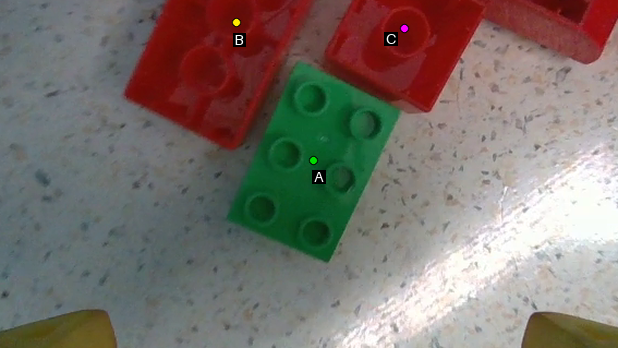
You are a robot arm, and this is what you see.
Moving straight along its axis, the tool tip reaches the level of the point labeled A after 1.5 inches.
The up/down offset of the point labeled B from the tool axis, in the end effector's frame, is 2.3 inches up.
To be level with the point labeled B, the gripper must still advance 1.9 inches.
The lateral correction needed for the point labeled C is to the right.
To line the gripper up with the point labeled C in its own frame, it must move 2.3 inches up.
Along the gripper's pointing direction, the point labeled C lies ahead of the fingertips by 2.0 inches.
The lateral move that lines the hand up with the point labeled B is 0.8 inches to the left.
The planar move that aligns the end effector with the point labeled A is 0.0 inches to the left and 1.0 inches up.
